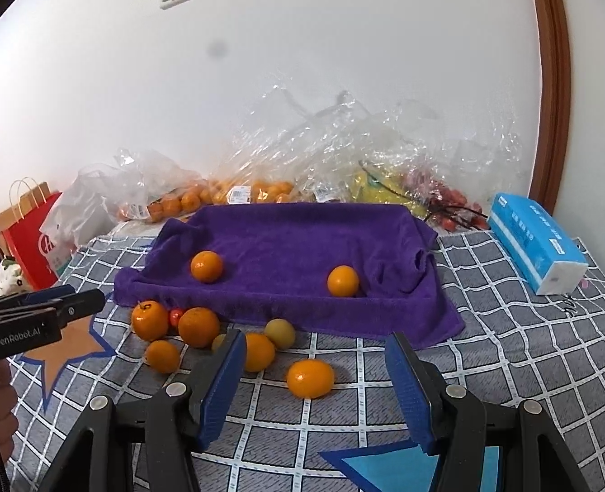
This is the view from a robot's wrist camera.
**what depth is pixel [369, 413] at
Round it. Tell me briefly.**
Approximately 7 inches.

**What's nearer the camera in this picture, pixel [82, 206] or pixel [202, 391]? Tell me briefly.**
Pretty sure it's pixel [202, 391].

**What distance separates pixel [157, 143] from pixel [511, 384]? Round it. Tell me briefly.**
Roughly 29 inches in a straight line.

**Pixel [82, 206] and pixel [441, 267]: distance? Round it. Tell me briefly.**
Roughly 30 inches.

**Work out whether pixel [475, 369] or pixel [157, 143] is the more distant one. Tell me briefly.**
Farther: pixel [157, 143]

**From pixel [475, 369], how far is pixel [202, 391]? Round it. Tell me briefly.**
Just about 8 inches.

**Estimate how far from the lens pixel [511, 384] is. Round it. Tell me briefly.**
Maybe 6 inches.

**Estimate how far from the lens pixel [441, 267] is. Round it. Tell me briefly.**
Around 12 inches.

